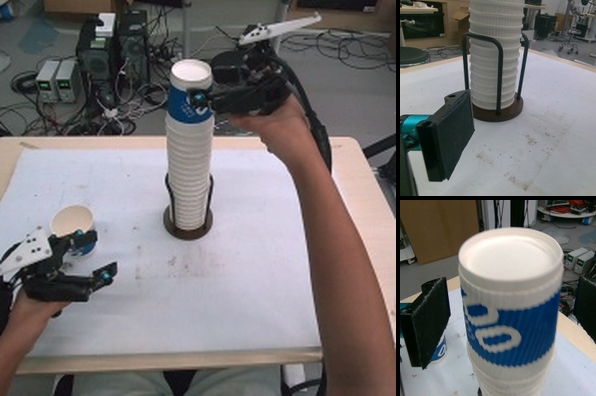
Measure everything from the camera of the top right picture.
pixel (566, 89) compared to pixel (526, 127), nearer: pixel (526, 127)
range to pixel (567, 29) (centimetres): 406
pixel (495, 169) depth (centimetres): 21
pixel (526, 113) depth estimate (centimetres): 31
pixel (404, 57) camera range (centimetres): 112
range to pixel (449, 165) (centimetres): 8
